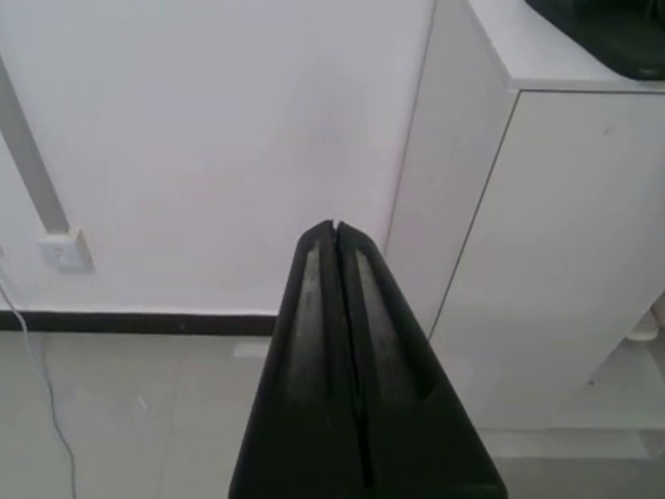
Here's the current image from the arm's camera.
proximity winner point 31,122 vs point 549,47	point 549,47
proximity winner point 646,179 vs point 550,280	point 646,179
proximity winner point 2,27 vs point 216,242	point 2,27
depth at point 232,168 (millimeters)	673
